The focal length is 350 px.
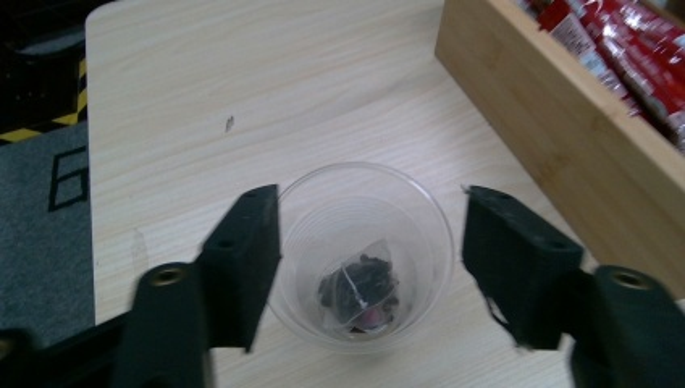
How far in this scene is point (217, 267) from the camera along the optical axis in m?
0.069

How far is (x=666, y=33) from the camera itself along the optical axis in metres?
0.189

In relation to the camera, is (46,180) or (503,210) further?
(46,180)

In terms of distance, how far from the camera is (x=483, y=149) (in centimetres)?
25.1

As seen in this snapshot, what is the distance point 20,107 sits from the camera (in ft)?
3.797

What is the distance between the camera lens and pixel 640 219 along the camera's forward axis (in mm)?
171

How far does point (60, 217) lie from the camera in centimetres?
98.0

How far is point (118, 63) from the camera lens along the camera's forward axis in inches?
12.72

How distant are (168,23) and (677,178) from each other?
40.7cm

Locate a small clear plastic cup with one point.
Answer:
[361, 251]

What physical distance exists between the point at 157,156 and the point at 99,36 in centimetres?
17.9

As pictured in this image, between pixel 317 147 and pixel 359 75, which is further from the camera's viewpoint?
pixel 359 75

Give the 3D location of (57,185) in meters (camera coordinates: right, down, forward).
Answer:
(-0.845, -0.025, 1.033)

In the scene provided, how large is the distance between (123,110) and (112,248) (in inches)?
4.97

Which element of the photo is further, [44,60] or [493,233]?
[44,60]

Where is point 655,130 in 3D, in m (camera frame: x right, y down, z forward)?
(0.153, -0.031, 0.169)

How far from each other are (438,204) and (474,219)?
0.444ft

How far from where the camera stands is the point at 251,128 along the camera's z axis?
0.275 metres
